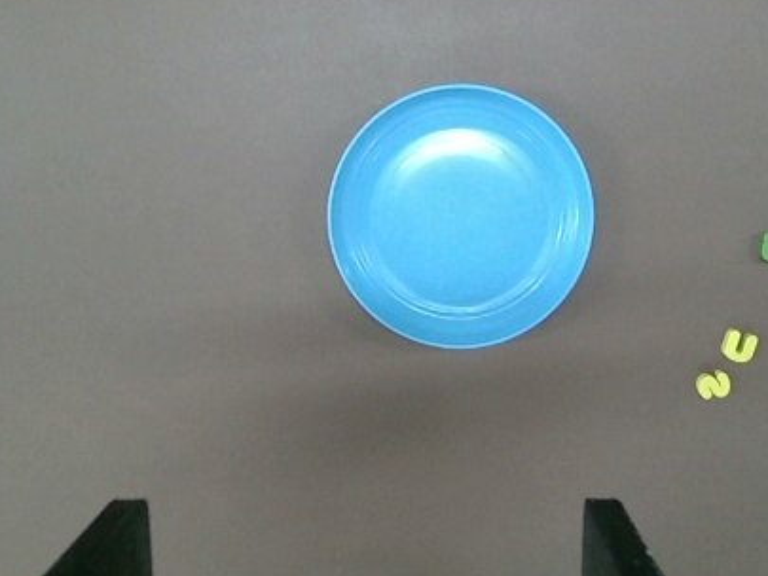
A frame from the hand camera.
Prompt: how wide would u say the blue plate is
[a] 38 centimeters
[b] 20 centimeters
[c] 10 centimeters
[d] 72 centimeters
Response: b

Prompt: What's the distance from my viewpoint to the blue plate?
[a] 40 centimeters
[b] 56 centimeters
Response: b

